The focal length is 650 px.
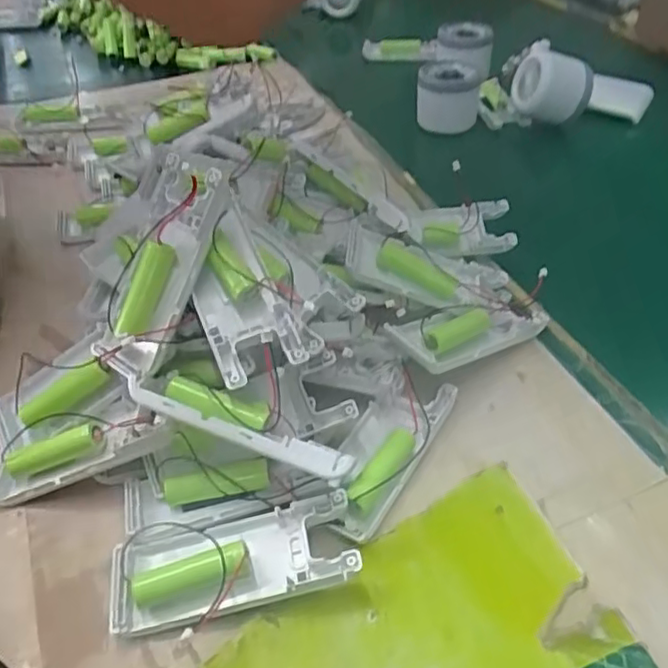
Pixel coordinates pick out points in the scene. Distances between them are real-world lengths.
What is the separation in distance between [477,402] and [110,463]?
19.2 cm

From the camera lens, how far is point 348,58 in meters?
1.041

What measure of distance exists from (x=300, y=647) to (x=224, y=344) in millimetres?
133

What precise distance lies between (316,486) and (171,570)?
0.072 metres

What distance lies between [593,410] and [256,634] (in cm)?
20.8

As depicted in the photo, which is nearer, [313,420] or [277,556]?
[277,556]

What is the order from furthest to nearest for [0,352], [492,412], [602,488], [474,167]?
[474,167]
[0,352]
[492,412]
[602,488]

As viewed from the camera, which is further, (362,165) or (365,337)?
(362,165)

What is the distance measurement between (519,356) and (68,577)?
0.263m

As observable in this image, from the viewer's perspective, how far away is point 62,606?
28.8 centimetres

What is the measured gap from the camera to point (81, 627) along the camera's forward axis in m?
0.279

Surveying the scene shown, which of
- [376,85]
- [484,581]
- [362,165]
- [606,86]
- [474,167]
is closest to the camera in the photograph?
[484,581]

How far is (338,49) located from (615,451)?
86.5cm

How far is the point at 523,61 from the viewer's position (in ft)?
2.032

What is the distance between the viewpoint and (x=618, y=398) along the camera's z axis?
13.85 inches

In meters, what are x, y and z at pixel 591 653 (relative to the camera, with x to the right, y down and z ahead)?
(0.101, 0.125, 0.254)

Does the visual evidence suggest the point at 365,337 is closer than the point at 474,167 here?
Yes

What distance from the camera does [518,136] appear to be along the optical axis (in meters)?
0.645

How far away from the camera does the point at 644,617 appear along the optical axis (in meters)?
0.268

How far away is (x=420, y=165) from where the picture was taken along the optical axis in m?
0.688

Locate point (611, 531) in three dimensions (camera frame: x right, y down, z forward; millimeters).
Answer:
(127, 91, 298)

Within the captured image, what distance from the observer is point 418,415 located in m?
0.352

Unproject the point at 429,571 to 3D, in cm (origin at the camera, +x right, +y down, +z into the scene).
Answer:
(4.2, 10.5, 29.0)
